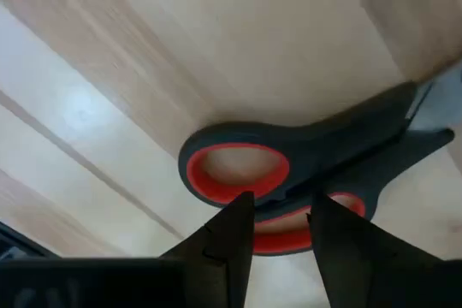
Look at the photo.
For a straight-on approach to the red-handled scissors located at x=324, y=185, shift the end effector 13 millimeters to the right and 12 millimeters up.
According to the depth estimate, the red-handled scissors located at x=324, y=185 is 97 millimeters from the camera.
